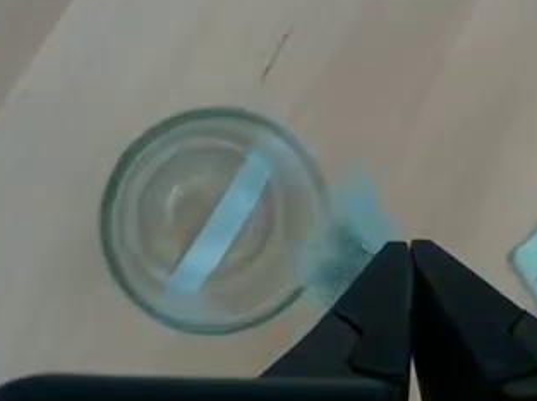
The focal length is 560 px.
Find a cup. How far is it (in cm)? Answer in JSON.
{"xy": [138, 259], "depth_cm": 20.8}
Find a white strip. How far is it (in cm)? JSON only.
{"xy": [217, 223], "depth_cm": 21.6}
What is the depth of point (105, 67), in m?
0.21
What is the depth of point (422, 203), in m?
0.25
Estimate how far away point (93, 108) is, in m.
0.21
